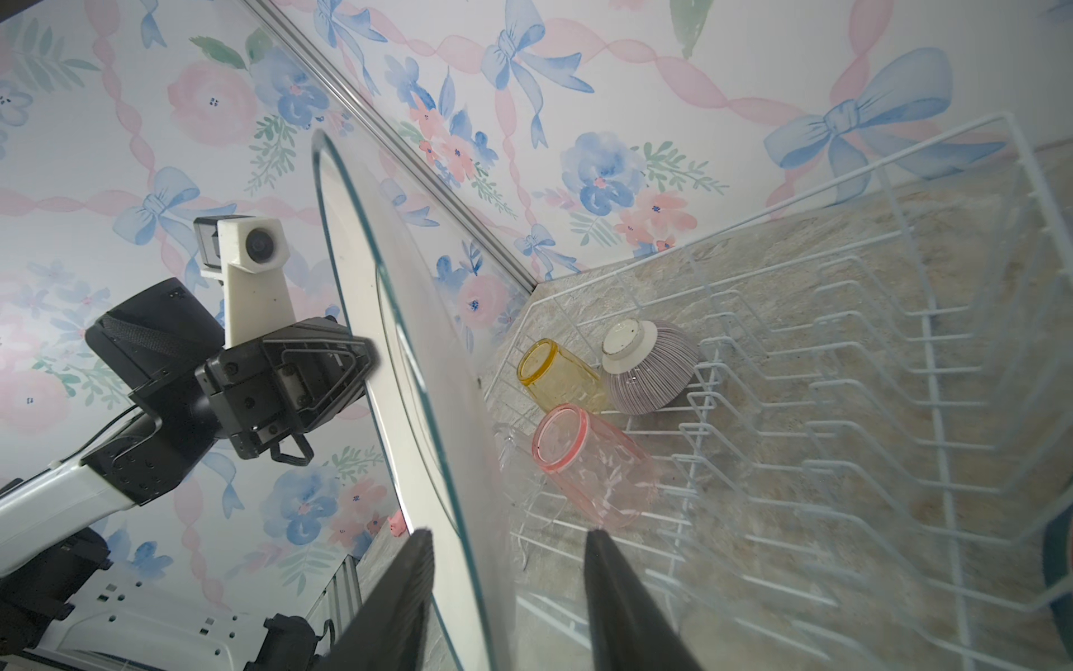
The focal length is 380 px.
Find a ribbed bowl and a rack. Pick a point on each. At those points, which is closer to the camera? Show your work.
Ribbed bowl: pixel (642, 390), depth ~ 38.2 cm
Rack: pixel (858, 443), depth ~ 26.8 cm
Comparison: 26.8 < 38.2
Closer to the camera: rack
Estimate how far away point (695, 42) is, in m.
0.400
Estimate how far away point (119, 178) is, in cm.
63.5
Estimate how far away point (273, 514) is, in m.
0.737
